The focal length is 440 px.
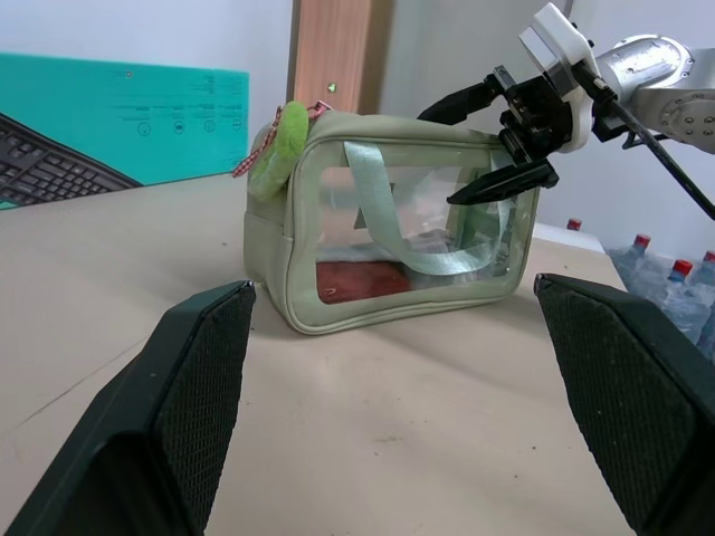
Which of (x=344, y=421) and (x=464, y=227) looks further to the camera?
(x=464, y=227)

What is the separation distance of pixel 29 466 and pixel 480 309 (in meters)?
0.36

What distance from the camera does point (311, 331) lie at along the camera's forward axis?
1.146ft

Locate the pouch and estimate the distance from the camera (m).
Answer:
(391, 236), 0.354 m

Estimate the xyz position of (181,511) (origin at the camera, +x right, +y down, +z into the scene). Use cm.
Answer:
(-2.6, 3.6, 6.4)

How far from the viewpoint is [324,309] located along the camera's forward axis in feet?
1.15

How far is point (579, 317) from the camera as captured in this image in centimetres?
8.3

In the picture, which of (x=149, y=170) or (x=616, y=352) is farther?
(x=149, y=170)

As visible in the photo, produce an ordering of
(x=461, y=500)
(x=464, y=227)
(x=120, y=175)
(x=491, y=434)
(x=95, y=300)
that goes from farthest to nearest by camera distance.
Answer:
(x=120, y=175) → (x=464, y=227) → (x=95, y=300) → (x=491, y=434) → (x=461, y=500)

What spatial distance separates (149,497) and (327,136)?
27.9 centimetres

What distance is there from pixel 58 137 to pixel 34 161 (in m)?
0.04

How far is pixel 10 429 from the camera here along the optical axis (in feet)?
0.76

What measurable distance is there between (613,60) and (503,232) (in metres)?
0.16

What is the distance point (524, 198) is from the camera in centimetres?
41.3

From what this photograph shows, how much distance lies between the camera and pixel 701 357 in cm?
6.4

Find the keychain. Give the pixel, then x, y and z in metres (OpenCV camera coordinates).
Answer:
(279,151), at (-0.052, -0.079, 0.296)

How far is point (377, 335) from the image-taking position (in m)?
0.36

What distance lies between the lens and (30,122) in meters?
0.50

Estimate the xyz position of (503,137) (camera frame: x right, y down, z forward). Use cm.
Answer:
(12.5, -11.2, 37.5)
